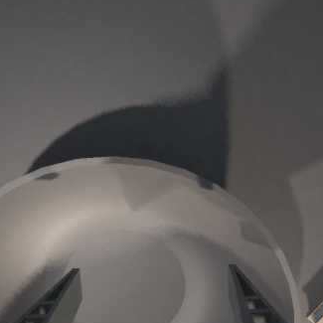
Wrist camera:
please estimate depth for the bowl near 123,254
~20.0 cm.
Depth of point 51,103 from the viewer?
~18.8 cm.
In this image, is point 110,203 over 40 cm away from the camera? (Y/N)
N.
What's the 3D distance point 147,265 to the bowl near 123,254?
~1.6 cm.
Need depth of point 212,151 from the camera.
~19.5 cm.
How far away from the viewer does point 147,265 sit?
~20.2 cm.
